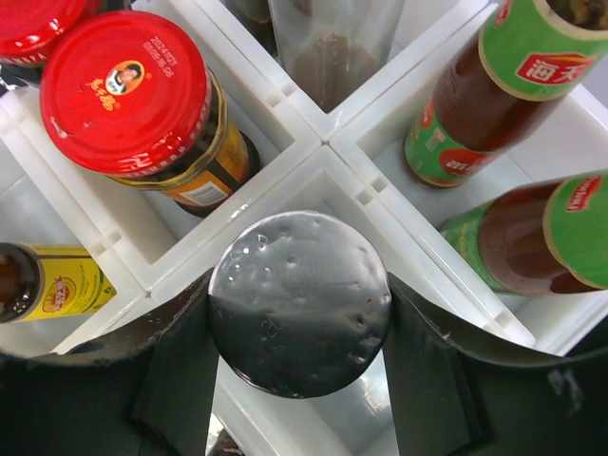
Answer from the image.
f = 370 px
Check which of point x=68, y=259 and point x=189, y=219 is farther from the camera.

Point x=189, y=219.

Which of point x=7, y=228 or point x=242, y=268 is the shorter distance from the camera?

Point x=242, y=268.

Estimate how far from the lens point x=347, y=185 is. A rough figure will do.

0.19 m.

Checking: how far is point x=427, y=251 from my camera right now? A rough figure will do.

0.18 m.

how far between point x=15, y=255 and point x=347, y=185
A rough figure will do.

0.15 m.

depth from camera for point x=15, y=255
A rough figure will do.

0.16 m.

